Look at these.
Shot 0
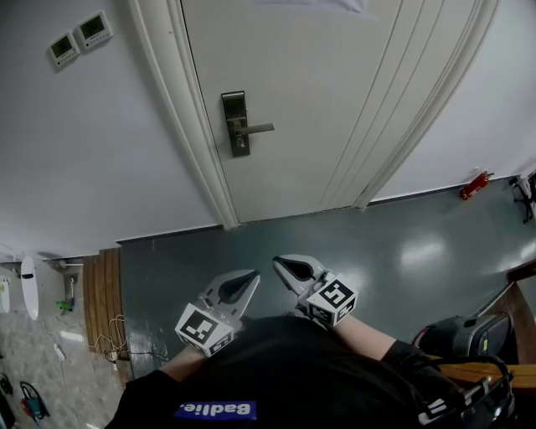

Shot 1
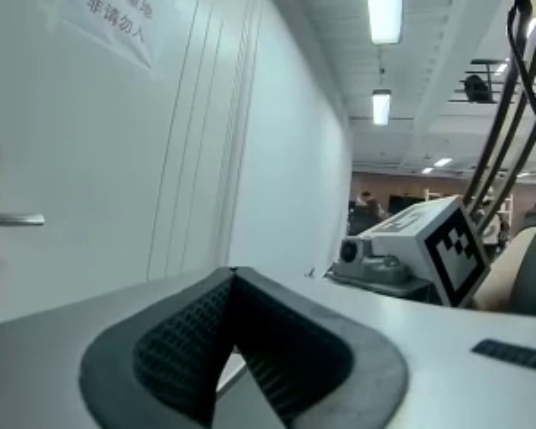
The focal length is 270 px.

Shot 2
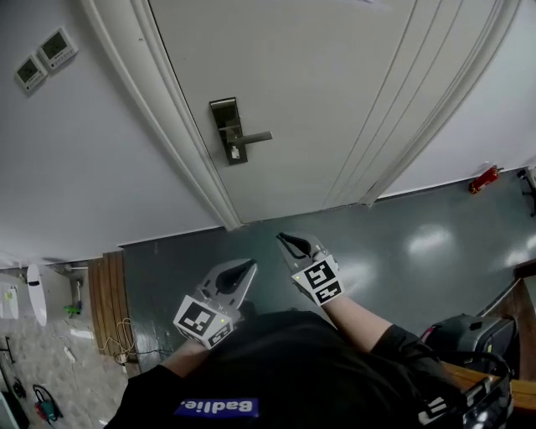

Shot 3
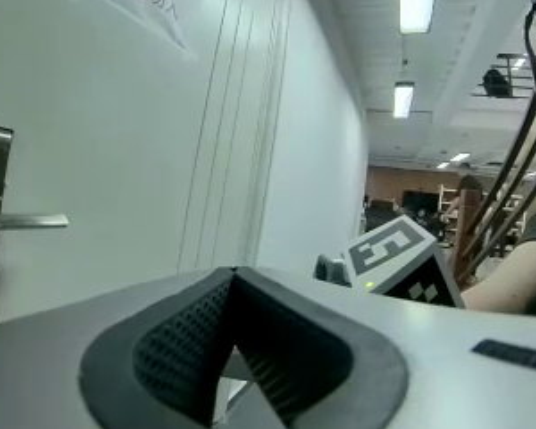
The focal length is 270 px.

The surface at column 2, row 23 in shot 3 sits eight inches from the camera.
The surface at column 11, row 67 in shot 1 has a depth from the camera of twelve inches.
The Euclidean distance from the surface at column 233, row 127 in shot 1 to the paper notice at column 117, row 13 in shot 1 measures twenty-four inches.
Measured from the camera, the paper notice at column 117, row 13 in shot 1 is eighteen inches away.
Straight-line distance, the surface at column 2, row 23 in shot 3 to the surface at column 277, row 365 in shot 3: twenty inches.
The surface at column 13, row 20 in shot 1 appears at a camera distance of eleven inches.
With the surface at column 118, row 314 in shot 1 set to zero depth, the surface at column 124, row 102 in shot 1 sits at nineteen inches.
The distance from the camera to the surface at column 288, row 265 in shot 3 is sixty-one inches.
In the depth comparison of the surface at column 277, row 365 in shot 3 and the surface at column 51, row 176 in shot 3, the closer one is the surface at column 277, row 365 in shot 3.
